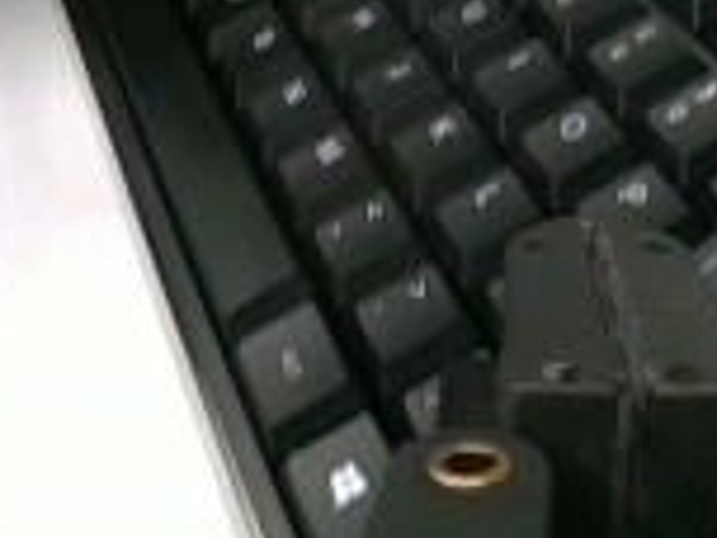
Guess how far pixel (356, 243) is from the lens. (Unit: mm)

173

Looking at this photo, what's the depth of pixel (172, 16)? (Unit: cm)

23

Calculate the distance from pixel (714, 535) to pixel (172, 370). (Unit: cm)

14

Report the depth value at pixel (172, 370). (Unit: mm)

195

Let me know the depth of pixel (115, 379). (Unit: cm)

20

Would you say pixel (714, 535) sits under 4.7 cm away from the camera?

no

